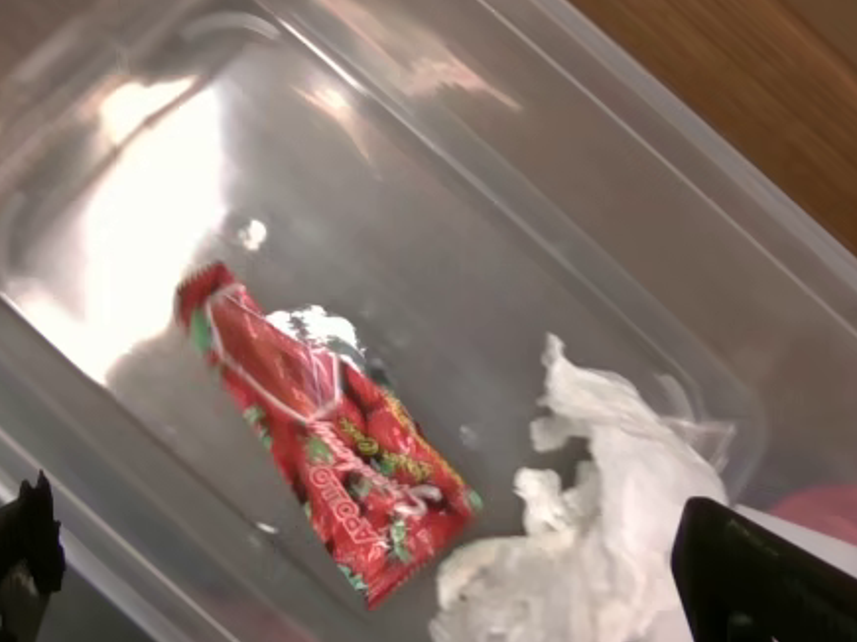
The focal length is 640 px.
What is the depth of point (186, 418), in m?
0.246
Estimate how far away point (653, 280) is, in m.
0.248
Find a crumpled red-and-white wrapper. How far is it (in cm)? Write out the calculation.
Pixel: (329, 444)
Opposite edges: (193, 274), (431, 561)
Size in pixels = √((431 - 193)² + (561 - 274)²) = 373 px
Real size ≈ 13.7 cm
Distance = focal length × real size / size in pixels = 640 × 13.7 / 373 = 23.5 cm
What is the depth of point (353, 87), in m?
0.268
